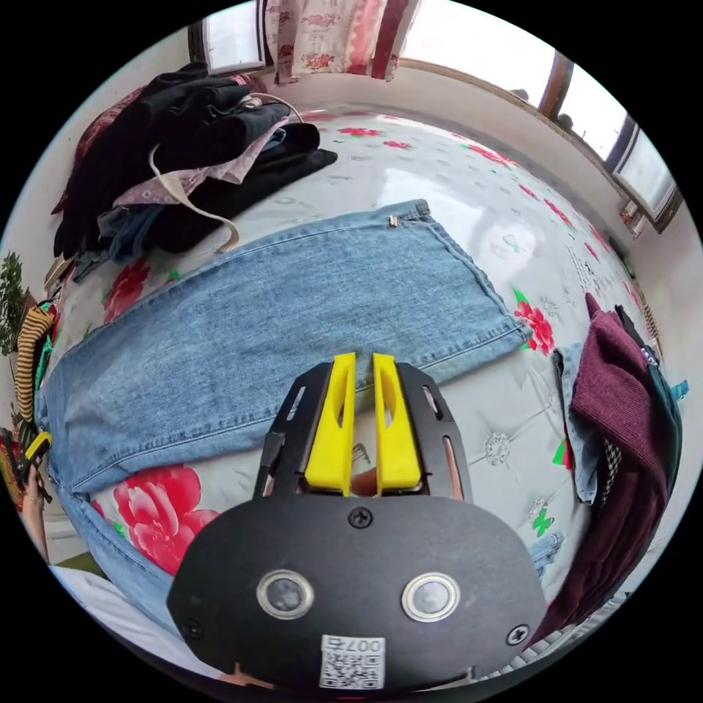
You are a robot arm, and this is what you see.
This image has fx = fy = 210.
- sensor-to-point x=231, y=477 distance: 16.5 centimetres
- d(point x=461, y=349, point x=231, y=477): 27.2 centimetres
- point x=206, y=221 z-depth: 24.5 centimetres
- point x=319, y=354 distance from viewpoint: 20.0 centimetres
- spatial distance point x=319, y=354 to point x=206, y=221: 30.9 centimetres
- camera depth of point x=461, y=349: 20.2 centimetres
